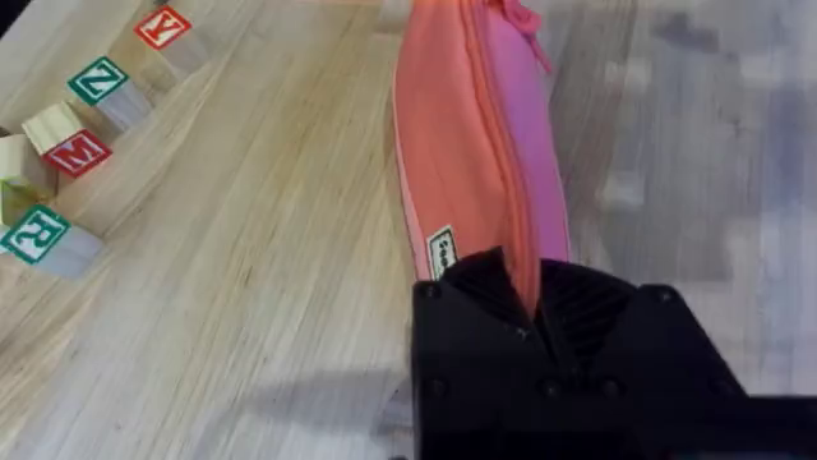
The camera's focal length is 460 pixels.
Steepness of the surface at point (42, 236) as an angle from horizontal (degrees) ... 4 degrees
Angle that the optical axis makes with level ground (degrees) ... 67 degrees
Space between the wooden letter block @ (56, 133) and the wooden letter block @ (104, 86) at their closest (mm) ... 10 mm
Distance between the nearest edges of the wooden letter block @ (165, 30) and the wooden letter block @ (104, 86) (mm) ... 25 mm
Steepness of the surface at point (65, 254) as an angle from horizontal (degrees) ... 87 degrees
